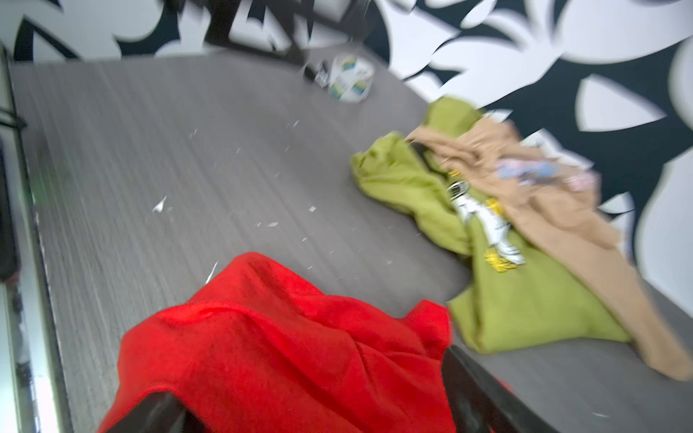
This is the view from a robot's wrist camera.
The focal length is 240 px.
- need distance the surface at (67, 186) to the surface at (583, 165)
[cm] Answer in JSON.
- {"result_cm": 79.9}
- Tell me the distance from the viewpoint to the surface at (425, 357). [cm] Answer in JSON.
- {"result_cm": 21.5}
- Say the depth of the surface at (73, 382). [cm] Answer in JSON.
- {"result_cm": 18.5}
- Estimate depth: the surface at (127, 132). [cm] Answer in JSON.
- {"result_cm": 33.2}
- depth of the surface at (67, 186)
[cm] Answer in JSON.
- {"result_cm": 27.1}
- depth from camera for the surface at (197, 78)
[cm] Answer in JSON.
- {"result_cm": 43.7}
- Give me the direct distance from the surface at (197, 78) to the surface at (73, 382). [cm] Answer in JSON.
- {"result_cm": 43.8}
